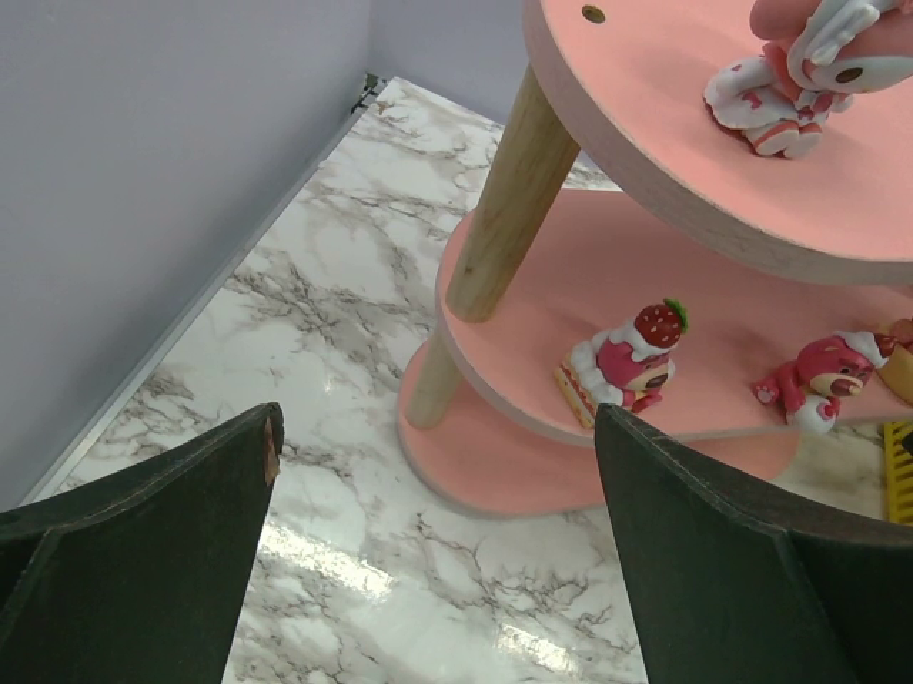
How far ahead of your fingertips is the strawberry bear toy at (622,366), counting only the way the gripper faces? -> ~8.1cm
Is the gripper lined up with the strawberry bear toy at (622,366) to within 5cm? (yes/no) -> no
